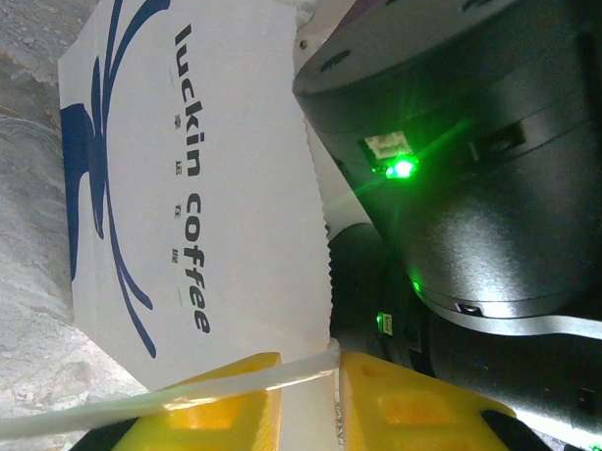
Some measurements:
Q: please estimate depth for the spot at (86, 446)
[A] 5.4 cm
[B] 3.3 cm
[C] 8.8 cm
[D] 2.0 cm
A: [A] 5.4 cm
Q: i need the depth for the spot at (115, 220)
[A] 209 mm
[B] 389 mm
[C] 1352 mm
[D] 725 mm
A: [A] 209 mm
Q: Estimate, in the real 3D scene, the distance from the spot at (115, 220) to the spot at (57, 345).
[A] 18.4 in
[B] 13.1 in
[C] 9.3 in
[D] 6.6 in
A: [D] 6.6 in
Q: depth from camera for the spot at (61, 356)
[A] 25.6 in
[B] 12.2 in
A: [B] 12.2 in
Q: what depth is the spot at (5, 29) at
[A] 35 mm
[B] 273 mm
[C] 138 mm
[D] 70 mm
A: [B] 273 mm
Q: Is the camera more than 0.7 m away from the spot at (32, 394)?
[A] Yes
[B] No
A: [B] No
